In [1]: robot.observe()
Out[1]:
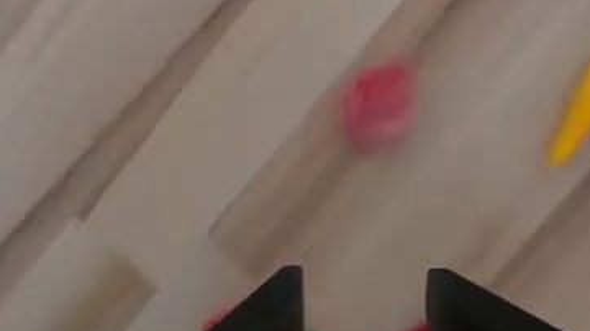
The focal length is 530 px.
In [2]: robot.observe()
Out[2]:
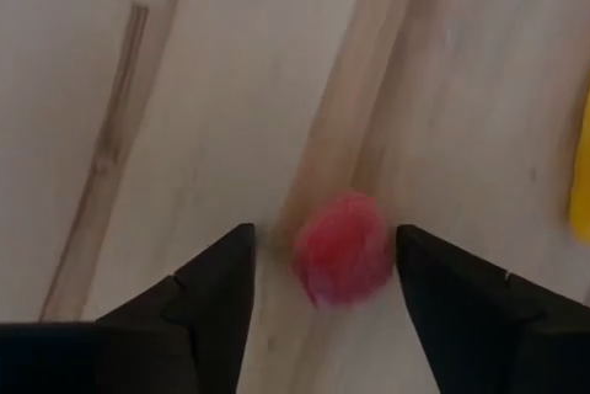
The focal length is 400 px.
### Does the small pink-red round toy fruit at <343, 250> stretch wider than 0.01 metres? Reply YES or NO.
YES

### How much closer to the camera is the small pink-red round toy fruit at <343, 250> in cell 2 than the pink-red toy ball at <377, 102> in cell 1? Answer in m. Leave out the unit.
0.091

